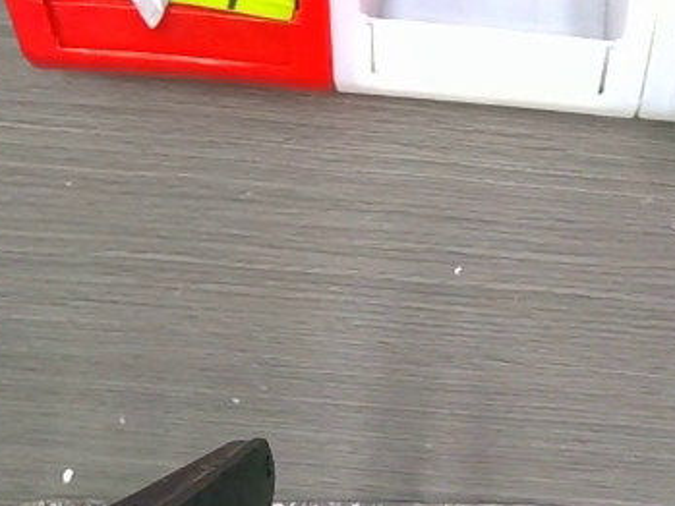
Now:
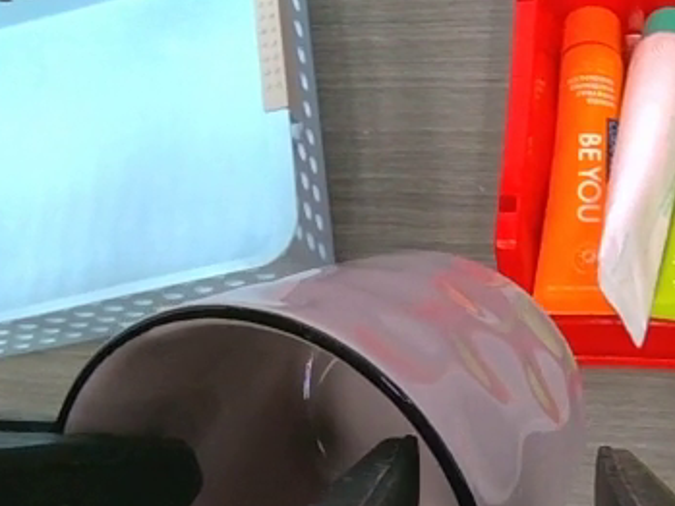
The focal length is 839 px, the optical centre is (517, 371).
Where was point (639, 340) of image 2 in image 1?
[152, 21]
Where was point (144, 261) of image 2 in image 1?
out of view
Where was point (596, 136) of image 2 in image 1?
out of view
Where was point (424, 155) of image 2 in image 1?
out of view
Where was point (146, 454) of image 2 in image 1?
out of view
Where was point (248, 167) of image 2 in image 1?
out of view
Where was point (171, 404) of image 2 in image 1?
out of view
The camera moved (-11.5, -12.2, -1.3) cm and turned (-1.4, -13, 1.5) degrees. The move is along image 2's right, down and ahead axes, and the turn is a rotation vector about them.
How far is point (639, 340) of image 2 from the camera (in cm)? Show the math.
In image 1: (152, 21)
Lens distortion: small
Corrected for the turn = (152, 21) rotated by (1.4, 13, -1.5) degrees = (350, 29)
Disparity in y = 29 − 340 = -311 px
Pixels from centre = 29 − 371 = -342 px
Depth = (focal length × move down − pixels from centre × move ahead) ÷ disparity = (839 × (-12.2) − (-342) × (-1.3)) ÷ (-311) = (-10235.8 − 444.6) ÷ (-311) = -10680.4 ÷ (-311) = 34.3 cm
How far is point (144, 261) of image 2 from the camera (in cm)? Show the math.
In image 1: out of view, so can't triangulate
Estimated depth ≈ 43.5 cm
